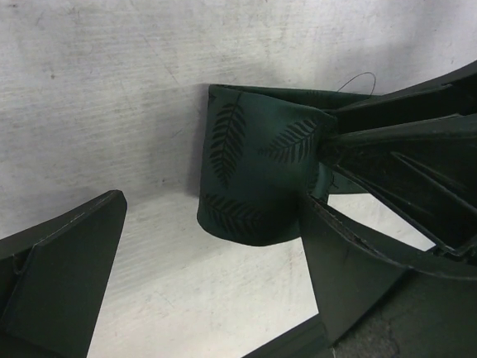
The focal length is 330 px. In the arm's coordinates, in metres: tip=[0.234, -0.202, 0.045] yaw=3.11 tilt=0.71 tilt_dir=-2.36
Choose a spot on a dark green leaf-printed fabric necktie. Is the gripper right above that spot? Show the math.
Dark green leaf-printed fabric necktie: at (264, 132)
Going straight down, the gripper lands at: (210, 200)
Offset right in the image ≈ 0.023 m
Offset up in the image ≈ 0.031 m
Image right, in the arm's axes = (cos(yaw), sin(yaw)) = (cos(3.11), sin(3.11)) = (-1.000, 0.032)
Image up, in the arm's axes = (-sin(yaw), cos(yaw)) = (-0.032, -1.000)
Move = offset right * image right + offset up * image up = 0.023 * (-1.000, 0.032) + 0.031 * (-0.032, -1.000) = (-0.024, -0.030) m
Target = tip + move = (0.234, -0.202) + (-0.024, -0.030) = (0.210, -0.232) m
Length of the move = sqrt((-0.024)^2 + (-0.030)^2) = 0.038 m
Lined up (within 0.02 m)? 0.038 >= 0.02, so no
